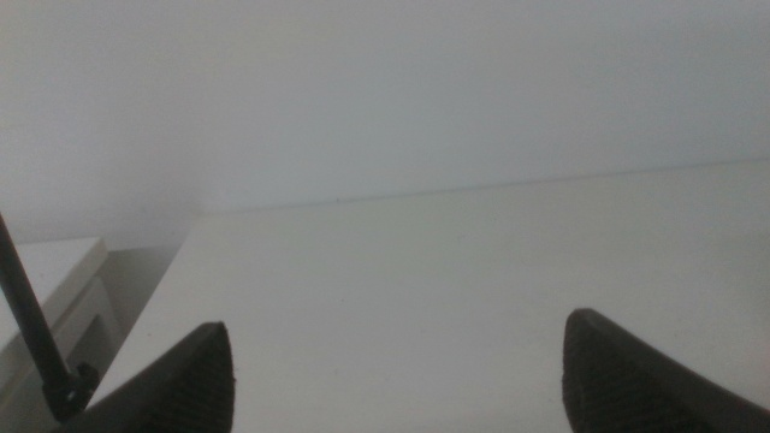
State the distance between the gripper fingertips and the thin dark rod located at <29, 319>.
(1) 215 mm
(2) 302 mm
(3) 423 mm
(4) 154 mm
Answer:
3
